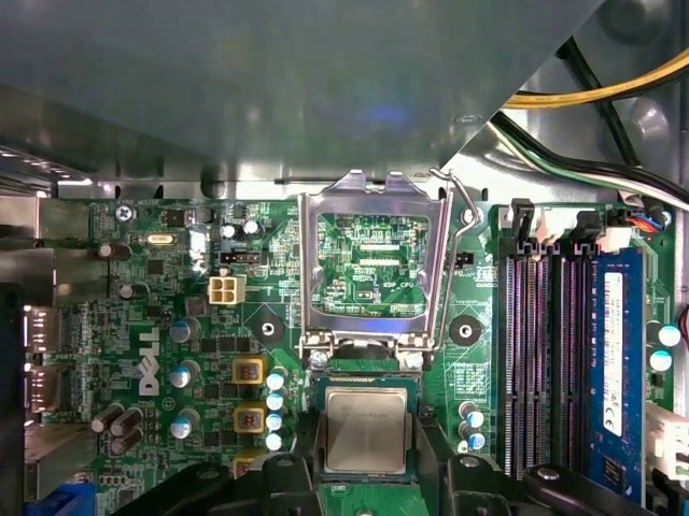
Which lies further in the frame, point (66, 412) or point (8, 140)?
point (66, 412)

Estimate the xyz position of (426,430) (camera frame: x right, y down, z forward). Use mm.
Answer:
(27, 55, 139)

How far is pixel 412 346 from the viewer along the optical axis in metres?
0.160

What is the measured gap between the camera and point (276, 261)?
0.163 meters

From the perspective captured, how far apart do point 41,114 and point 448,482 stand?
0.417ft

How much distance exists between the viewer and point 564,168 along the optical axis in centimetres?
15.7

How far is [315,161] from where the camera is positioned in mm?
138

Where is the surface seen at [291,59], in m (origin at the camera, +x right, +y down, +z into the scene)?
(-0.009, -0.033, 0.068)

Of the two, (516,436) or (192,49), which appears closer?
(192,49)

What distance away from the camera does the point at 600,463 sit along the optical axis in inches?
5.79

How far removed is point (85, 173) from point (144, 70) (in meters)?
0.107

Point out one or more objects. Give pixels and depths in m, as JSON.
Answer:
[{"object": "blue memory stick", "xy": [614, 366], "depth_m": 0.140}, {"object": "green motherboard", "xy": [162, 324], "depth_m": 0.164}, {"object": "cpu", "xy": [365, 431], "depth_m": 0.154}]

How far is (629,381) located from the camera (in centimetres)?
13.3

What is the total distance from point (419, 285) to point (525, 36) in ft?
0.323

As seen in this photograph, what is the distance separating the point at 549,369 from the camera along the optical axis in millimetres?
160

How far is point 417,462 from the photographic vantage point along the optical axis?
0.147m

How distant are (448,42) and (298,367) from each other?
12.8 centimetres

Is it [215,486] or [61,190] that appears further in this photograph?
[61,190]
